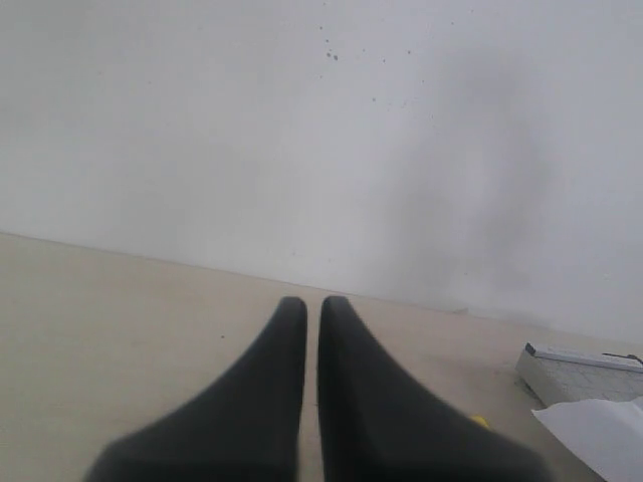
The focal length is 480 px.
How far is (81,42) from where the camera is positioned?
598 millimetres

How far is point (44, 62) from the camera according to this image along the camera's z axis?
1.978 ft

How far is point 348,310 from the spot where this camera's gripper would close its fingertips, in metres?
0.018

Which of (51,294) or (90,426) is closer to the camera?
(90,426)

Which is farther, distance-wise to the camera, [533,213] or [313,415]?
[533,213]

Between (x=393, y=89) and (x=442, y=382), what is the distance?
0.368 meters

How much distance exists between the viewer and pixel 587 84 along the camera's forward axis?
2.135 feet

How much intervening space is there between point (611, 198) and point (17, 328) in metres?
0.771

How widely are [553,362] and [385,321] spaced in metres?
0.209

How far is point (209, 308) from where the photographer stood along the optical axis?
596mm

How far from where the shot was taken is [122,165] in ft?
2.131

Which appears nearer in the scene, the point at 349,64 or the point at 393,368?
the point at 393,368

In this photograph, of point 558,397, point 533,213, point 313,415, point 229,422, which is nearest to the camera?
point 229,422

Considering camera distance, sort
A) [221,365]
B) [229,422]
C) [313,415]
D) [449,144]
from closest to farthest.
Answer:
[229,422] → [313,415] → [221,365] → [449,144]

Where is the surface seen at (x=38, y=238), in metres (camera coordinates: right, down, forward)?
(-0.380, 0.026, 0.672)

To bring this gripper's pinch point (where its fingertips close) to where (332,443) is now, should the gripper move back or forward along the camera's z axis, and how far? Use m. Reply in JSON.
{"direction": "back", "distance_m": 0.030}

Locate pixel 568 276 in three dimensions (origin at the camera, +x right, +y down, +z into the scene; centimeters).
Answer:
(39.0, 8.8, 75.1)

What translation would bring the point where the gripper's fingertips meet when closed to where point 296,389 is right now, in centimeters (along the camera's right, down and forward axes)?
(-0.3, -0.2, -4.5)

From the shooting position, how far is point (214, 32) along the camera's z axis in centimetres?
60.3

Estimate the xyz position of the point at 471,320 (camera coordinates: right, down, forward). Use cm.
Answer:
(23.9, 15.4, 73.8)

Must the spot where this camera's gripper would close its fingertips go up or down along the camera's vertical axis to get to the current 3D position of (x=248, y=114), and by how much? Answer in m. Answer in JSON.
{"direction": "up", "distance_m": 0.166}

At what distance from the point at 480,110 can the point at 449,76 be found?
0.064 m

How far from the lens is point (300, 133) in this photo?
64.6 centimetres

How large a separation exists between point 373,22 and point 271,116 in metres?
0.173

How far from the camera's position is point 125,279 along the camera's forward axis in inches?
24.43

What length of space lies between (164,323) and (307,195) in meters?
0.253

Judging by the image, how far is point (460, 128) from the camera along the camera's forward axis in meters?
0.657
